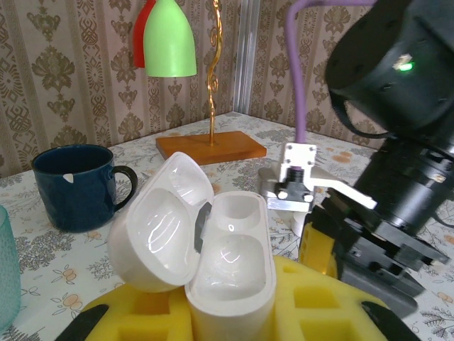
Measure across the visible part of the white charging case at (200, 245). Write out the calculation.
Actual size ≈ 3.9 cm
Edge pixels: (137, 195), (273, 303)
Size in the image = √((273 - 137)² + (303 - 195)²) = 174 px
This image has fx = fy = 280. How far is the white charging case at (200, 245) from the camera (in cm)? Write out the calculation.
Depth = focal length · actual size / size in the image = 280 · 3.9 / 174 = 6.3 cm
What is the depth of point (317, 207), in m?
0.252
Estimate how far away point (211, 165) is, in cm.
54.5
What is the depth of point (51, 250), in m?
0.315
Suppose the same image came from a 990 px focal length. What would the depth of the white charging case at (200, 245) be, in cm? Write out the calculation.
Depth = focal length · actual size / size in the image = 990 · 3.9 / 174 = 22.2 cm
